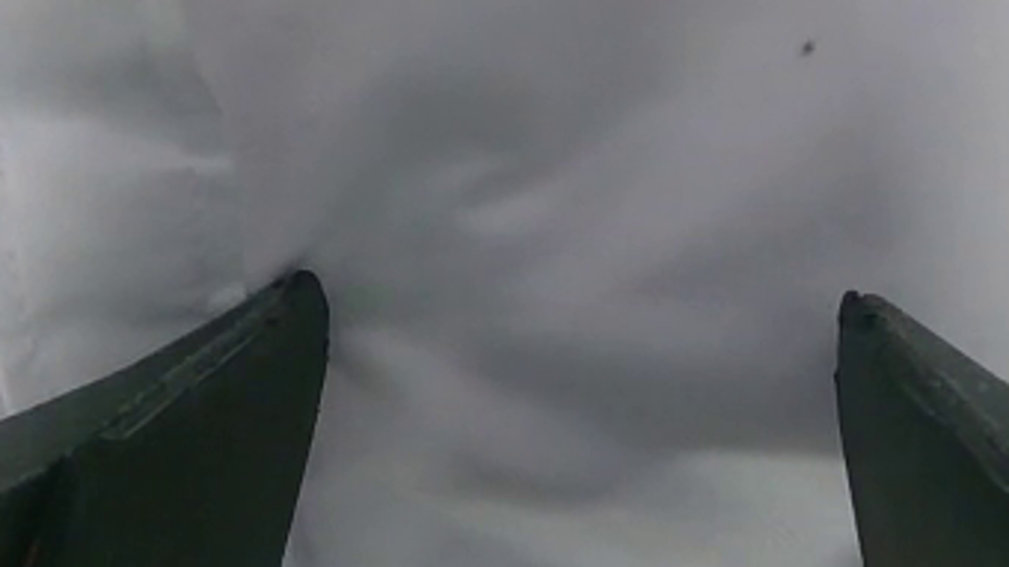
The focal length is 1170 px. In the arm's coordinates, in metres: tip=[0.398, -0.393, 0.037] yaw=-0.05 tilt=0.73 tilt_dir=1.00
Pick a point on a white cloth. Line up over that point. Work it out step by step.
White cloth: at (722, 16)
Going straight down, the gripper lands at: (539, 276)
Gap right in the picture ≈ 0.026 m
Gap up in the picture ≈ 0.035 m
Picture right, in the arm's axes = (cos(yaw), sin(yaw)) = (cos(-0.05), sin(-0.05)) = (0.999, -0.050)
Picture up, in the arm's axes = (-sin(yaw), cos(yaw)) = (0.050, 0.999)
Move = gap right * picture right + gap up * picture up = 0.026 * (0.999, -0.050) + 0.035 * (0.050, 0.999) = (0.028, 0.034) m
Target = tip + move = (0.398, -0.393) + (0.028, 0.034) = (0.426, -0.359) m
Distance to move = sqrt(0.028^2 + 0.034^2) = 0.044 m
Lined up already (within 0.02 m)? 0.044 >= 0.02, so no
